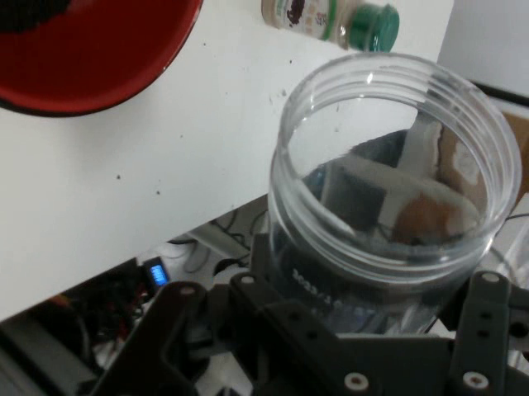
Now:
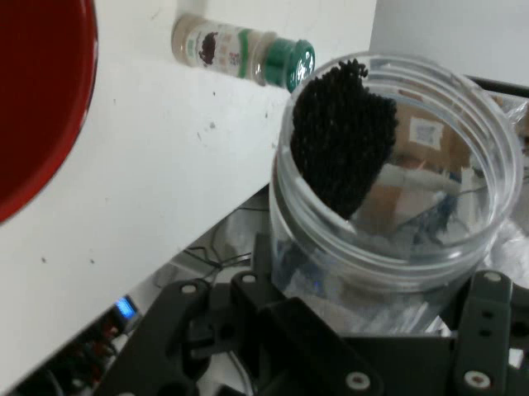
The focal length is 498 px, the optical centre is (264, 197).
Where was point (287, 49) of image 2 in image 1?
[374, 13]
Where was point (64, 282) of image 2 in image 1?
[131, 206]
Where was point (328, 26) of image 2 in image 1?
[404, 24]
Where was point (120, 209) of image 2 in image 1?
[190, 150]
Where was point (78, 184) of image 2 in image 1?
[160, 114]
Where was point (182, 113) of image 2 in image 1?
[259, 72]
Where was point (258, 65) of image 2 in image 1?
[343, 27]
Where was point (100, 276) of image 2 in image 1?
[162, 210]
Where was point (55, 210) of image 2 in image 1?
[137, 134]
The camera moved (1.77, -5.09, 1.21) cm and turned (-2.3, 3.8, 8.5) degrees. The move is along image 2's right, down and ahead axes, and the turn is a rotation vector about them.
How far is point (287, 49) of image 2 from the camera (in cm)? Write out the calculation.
Same point in image 1: (374, 13)
Lens distortion: small
Without the rotation = (374, 13) rotated by (2.3, -3.8, -8.5) degrees = (312, -20)
Shift in y = -20 - 49 = -69 px
Pixels from centre = -20 - 197 = -217 px
Depth = (focal length * move down - pixels from centre * move ahead) / shift = (498 * (-5.09) - (-217) * 1.21) / (-69) = (-2534.82 - (-262.57)) / (-69) = -2272.25 / (-69) = 32.9 cm
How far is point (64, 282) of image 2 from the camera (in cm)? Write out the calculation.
Same point in image 1: (131, 206)
Lens distortion: small
Without the rotation = (131, 206) rotated by (2.3, -3.8, -8.5) degrees = (97, 208)
Shift in y = 208 - 282 = -74 px
Pixels from centre = 208 - 197 = 11 px
Depth = (focal length * move down - pixels from centre * move ahead) / shift = (498 * (-5.09) - 11 * 1.21) / (-74) = (-2534.82 - 13.31) / (-74) = -2548.13 / (-74) = 34.4 cm
